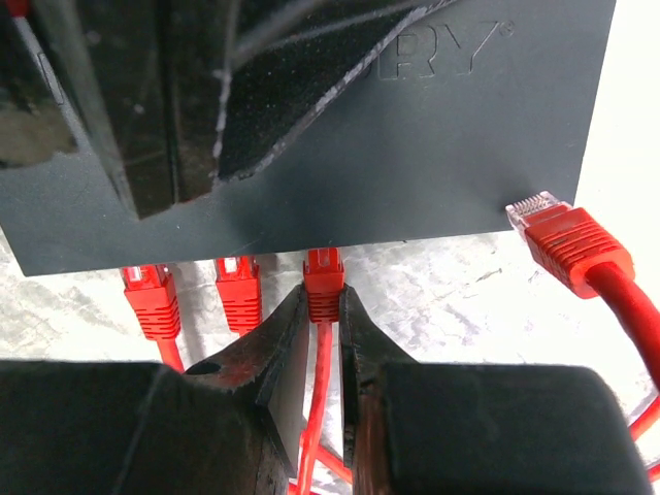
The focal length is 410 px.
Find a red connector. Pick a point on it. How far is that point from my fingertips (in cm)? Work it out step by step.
Where the fingertips would meet: at (323, 295), depth ≈ 14.9 cm
Red connector: at (239, 283), depth ≈ 13.0 cm
Forward = object depth - fingertip depth = 13.0 - 14.9 = -1.9 cm
Right of the fingertips ≈ -2.6 cm
Down from the fingertips ≈ -0.6 cm
Straight-line distance = √(forward² + right² + down²) = √((-1.9)² + (-2.6)² + (-0.6)²) = 3.3 cm
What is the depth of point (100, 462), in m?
0.029
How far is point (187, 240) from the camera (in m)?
0.117
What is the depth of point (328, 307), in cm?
13.7
